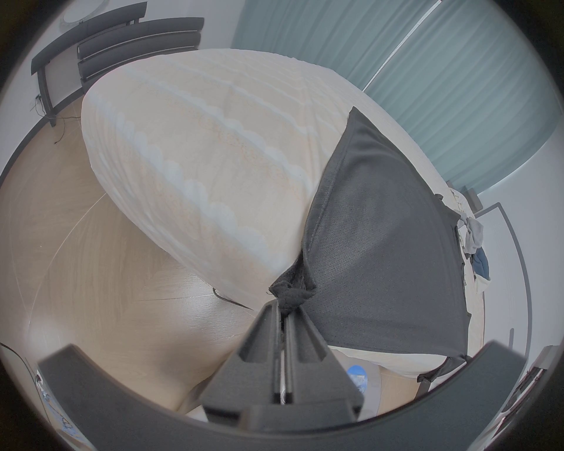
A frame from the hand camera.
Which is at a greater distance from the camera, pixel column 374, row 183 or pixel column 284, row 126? Pixel column 374, row 183
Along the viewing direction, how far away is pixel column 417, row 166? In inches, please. About 16.3 inches
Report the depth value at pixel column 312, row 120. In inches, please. About 7.6 inches
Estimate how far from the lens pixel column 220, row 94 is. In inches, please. About 5.8 inches
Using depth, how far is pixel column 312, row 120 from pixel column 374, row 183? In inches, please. About 5.1 inches
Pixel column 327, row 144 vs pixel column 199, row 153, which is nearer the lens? Pixel column 199, row 153
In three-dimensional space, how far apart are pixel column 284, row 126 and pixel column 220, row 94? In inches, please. About 3.8 inches
